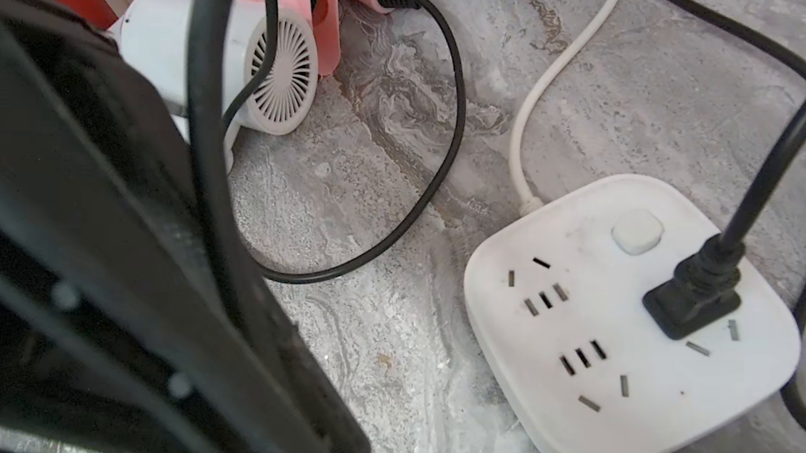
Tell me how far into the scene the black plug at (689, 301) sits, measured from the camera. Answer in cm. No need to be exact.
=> Its depth is about 16 cm.
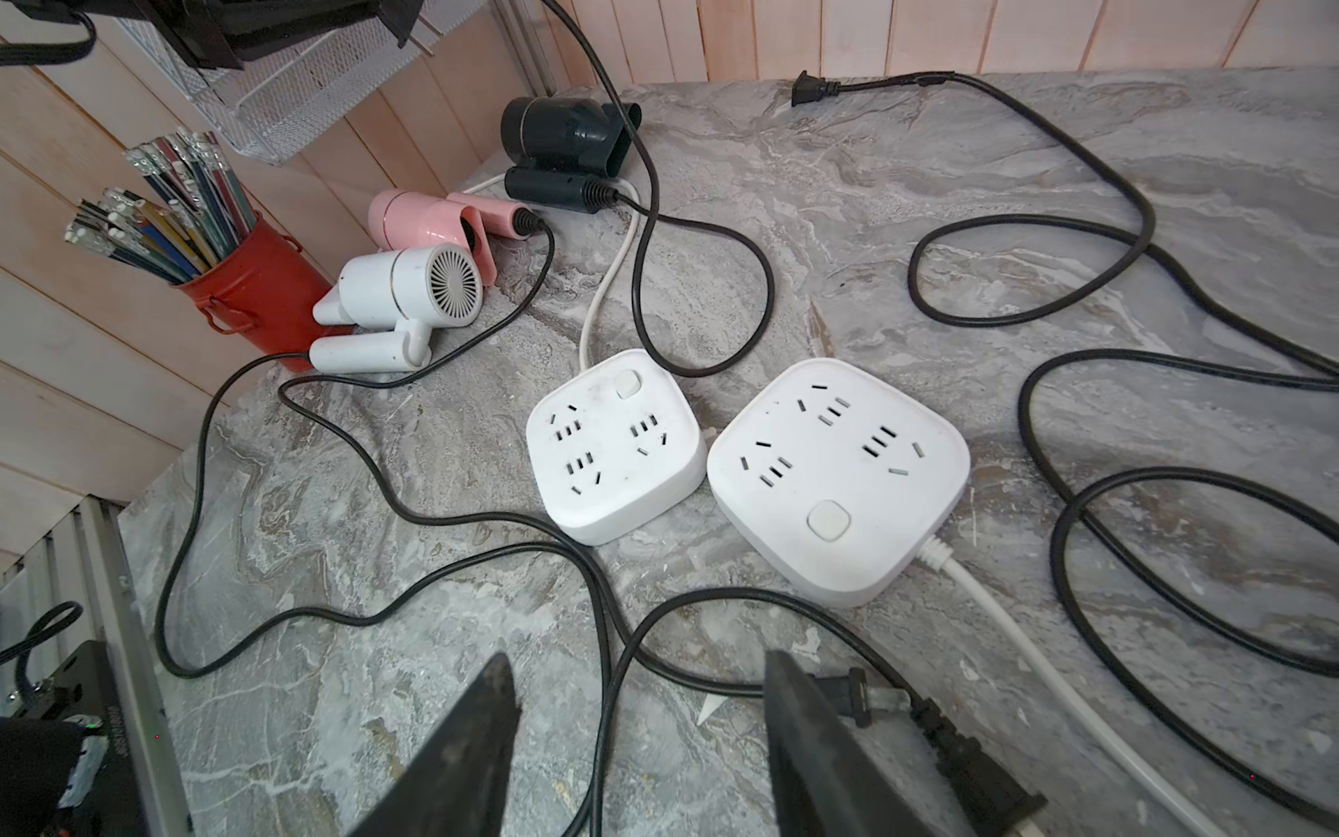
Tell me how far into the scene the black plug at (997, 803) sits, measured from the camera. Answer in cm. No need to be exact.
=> Its depth is about 15 cm.
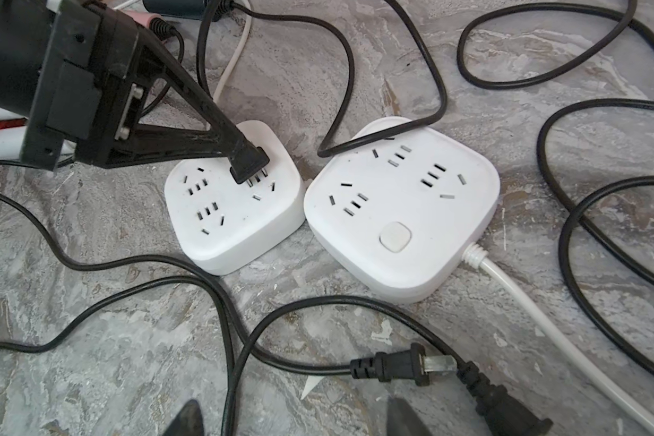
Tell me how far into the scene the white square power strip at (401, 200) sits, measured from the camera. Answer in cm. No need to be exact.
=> Its depth is about 22 cm.
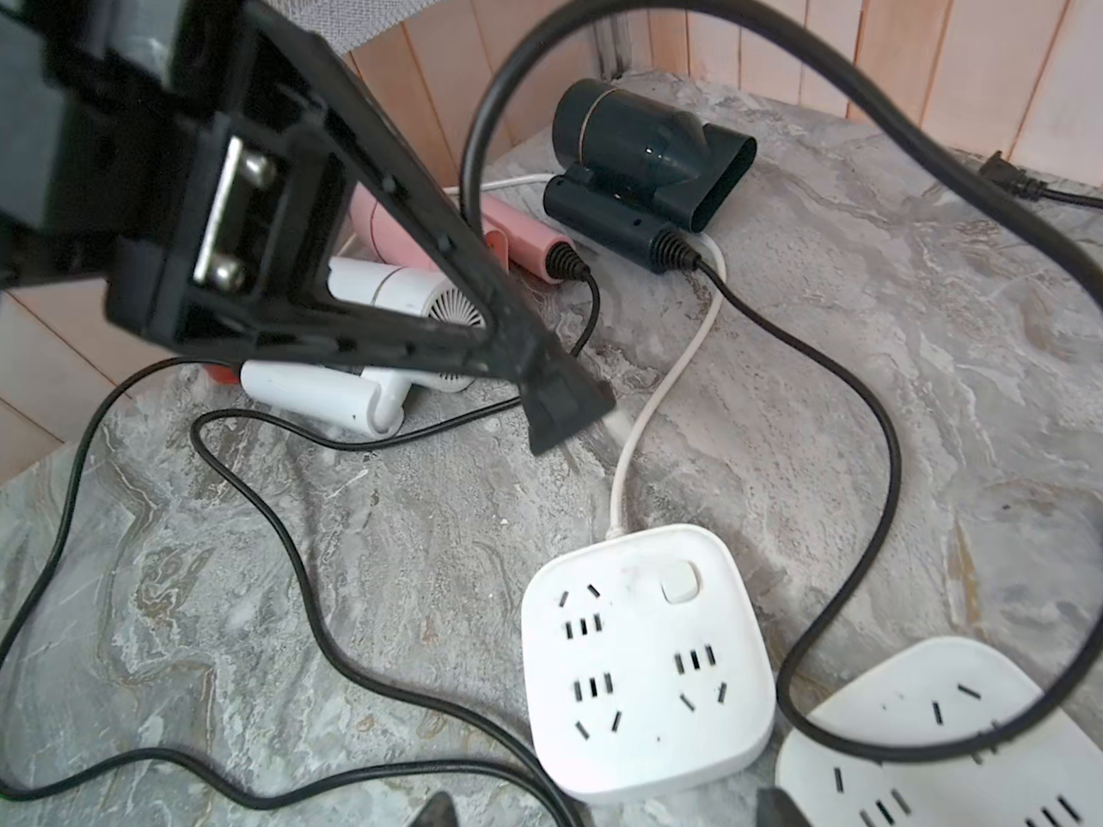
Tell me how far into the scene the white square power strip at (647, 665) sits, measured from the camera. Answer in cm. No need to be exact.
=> Its depth is about 23 cm.
